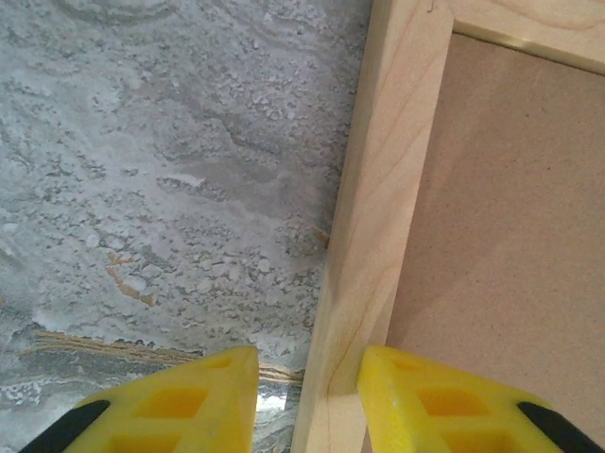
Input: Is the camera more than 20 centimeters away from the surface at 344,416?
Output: Nope.
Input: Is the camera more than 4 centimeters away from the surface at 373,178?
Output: Yep.
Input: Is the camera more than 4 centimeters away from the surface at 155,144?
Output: Yep.
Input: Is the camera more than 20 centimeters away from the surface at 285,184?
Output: Nope.
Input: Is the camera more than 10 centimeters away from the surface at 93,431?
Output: Nope.
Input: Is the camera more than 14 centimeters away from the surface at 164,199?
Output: Nope.
